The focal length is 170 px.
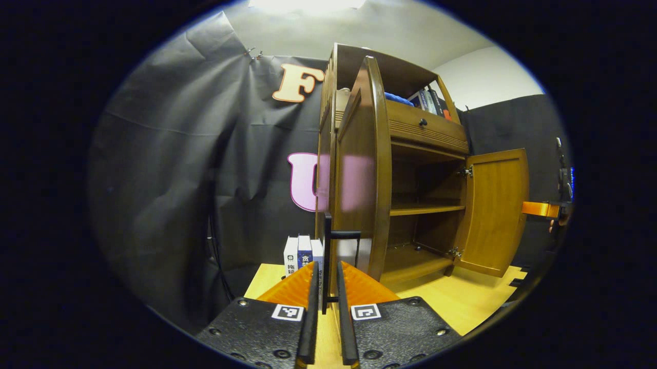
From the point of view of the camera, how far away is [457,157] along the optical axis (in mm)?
454

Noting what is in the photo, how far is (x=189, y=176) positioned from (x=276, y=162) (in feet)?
1.274

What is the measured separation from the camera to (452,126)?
446mm

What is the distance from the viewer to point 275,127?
2.209ft

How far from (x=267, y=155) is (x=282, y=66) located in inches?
24.46

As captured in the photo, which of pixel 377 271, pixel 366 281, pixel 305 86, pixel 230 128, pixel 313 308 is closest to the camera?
pixel 313 308

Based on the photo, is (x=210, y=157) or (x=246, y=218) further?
(x=246, y=218)

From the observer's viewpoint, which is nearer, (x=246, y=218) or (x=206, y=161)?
(x=206, y=161)

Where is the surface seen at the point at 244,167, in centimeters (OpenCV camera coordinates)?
(-33.7, -9.1, 59.8)

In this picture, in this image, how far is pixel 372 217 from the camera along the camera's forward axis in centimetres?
16.4

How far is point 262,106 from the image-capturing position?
2.121 feet

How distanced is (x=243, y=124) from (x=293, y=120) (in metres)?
0.238

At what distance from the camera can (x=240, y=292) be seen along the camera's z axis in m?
0.507

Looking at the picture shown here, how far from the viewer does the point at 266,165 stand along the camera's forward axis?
2.170 ft

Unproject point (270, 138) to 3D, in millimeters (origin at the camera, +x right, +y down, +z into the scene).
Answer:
(-251, -247, 666)

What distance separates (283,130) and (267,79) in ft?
1.219

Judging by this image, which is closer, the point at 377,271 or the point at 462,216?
the point at 377,271

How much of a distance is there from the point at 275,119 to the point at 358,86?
55.8 centimetres

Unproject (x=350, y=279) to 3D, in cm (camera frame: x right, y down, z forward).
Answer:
(1.7, 7.8, 10.4)

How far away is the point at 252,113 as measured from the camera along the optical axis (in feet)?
2.044

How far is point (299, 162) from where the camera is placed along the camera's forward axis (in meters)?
0.708

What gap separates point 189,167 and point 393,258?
88.1cm

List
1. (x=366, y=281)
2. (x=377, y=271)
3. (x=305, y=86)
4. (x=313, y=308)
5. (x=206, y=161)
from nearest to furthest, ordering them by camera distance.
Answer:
(x=313, y=308) → (x=366, y=281) → (x=377, y=271) → (x=206, y=161) → (x=305, y=86)
